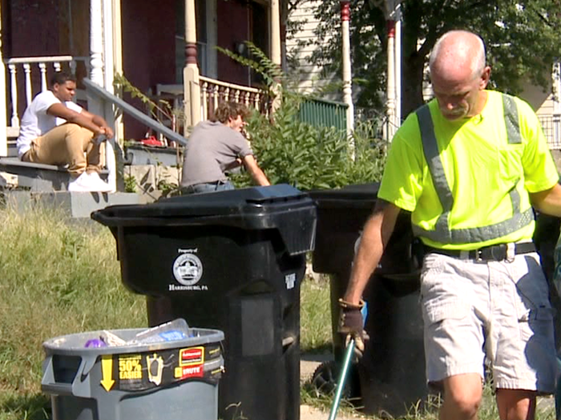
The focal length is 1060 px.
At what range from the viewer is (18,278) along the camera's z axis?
22.7ft

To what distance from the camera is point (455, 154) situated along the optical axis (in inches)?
159

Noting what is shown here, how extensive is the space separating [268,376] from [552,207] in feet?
4.91

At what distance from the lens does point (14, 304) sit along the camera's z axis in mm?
6340

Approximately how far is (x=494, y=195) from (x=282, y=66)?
13.3m

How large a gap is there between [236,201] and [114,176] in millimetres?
6380

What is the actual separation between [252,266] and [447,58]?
4.50 ft

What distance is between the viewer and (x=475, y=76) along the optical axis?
3.91 metres

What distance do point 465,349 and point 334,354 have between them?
2.08m

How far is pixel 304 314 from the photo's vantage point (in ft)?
25.8

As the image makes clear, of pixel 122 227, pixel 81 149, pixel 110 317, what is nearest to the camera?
pixel 122 227

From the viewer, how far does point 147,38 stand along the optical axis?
1476cm

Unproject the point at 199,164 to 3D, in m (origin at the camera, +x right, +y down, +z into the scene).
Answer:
(-0.69, -0.39, 9.02)

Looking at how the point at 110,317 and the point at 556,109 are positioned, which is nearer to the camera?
the point at 110,317

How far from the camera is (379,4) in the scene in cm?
1886

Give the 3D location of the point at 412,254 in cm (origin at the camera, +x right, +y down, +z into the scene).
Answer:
(67, 23, 542)

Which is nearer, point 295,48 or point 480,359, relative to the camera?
point 480,359

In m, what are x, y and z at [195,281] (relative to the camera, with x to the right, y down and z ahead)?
(-0.38, 0.32, 4.78)

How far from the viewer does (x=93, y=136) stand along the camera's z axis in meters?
10.3

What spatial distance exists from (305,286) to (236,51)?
8.71 m

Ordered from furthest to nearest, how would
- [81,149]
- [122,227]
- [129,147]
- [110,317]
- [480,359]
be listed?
[129,147] > [81,149] > [110,317] > [122,227] > [480,359]

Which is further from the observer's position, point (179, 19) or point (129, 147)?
point (179, 19)

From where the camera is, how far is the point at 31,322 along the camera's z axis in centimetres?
619
